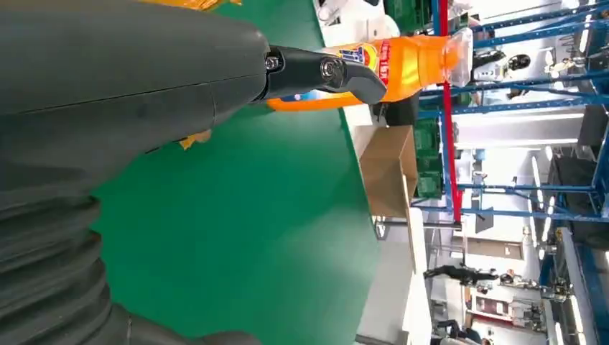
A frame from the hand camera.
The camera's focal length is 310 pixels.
From the camera, how far is the surface at (421, 52) (cm)? Just the number. 38.1
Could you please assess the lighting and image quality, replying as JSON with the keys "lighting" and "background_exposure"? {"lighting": "bright indoor light", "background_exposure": "overexposed in places"}
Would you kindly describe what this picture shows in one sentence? A dark robotic gripper holds an orange bottle with a clear top near a green surface, with a brown box, blue shelving and a bright workshop-like room in the background, all seen sideways.
Is the surface at (383, 161) or is the orange bottle @ (401, 65) the farther one from the camera? surface at (383, 161)
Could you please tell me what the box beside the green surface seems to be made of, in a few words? Brown cardboard.
Estimate, in the real 3D scene, the distance from the surface at (286, 103) to the orange bottle @ (401, 65). I need it in cm. Just the number. 17.4
What's the z-distance of the surface at (286, 103) from the camera (cm)? Just the number. 46.9
